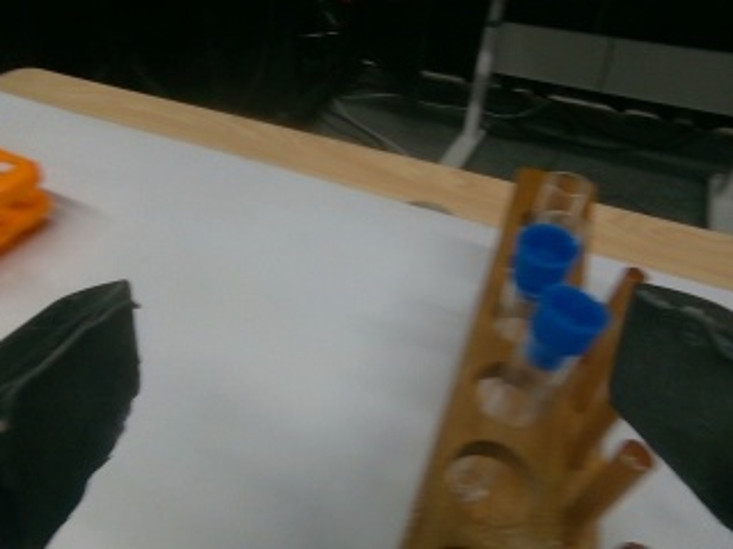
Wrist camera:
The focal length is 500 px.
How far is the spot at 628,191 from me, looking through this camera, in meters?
about 1.565 meters

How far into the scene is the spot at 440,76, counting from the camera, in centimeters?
about 209.2 centimeters

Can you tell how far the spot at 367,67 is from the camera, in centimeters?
about 206.9 centimeters

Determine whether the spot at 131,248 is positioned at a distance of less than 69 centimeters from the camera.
yes

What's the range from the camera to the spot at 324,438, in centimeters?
about 22.9 centimeters

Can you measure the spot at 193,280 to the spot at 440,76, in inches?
about 79.4 inches

